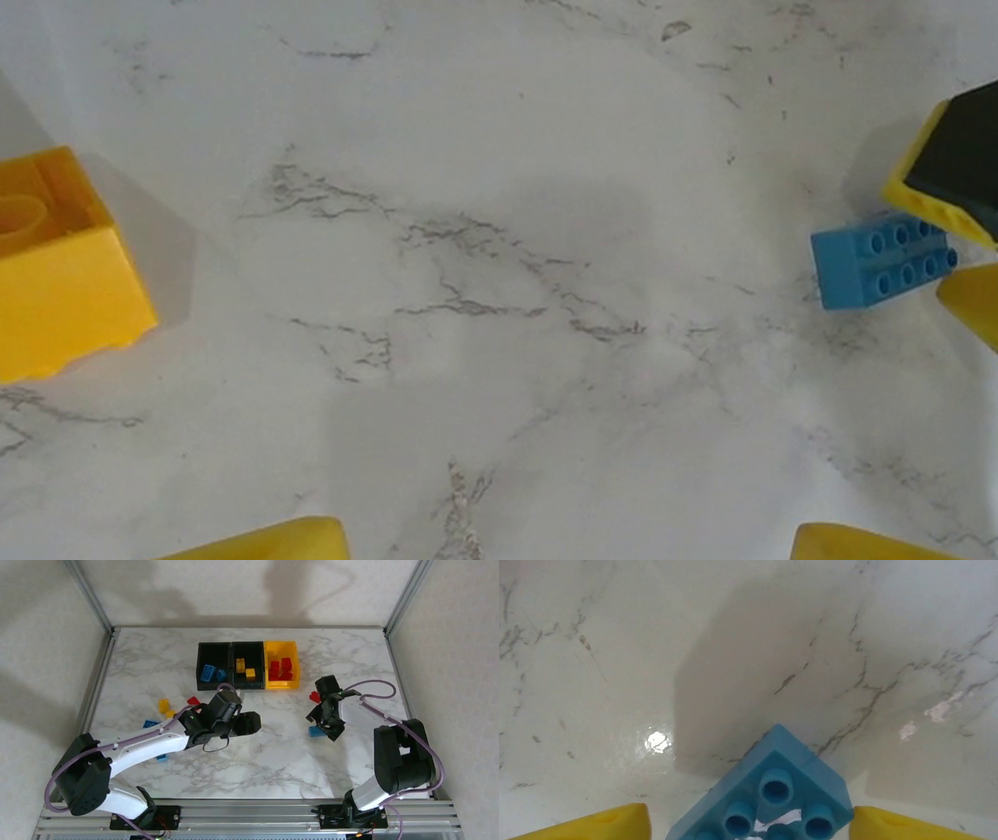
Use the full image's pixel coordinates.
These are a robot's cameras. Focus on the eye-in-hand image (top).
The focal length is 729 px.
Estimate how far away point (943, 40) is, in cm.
34.2
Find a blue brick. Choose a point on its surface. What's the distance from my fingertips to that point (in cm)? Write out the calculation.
Where the fingertips would meet: at (570, 558), depth: about 9.5 cm
Blue brick: at (878, 262), depth: about 28.3 cm
Forward = object depth - fingertip depth = 28.3 - 9.5 = 18.8 cm
Right of the fingertips: about 12.2 cm
Down from the fingertips: about -5.7 cm
Distance = sqrt(forward^2 + right^2 + down^2) = sqrt(18.8^2 + 12.2^2 + (-5.7)^2) = 23.1 cm
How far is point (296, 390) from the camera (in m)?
0.186
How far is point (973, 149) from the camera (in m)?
0.228
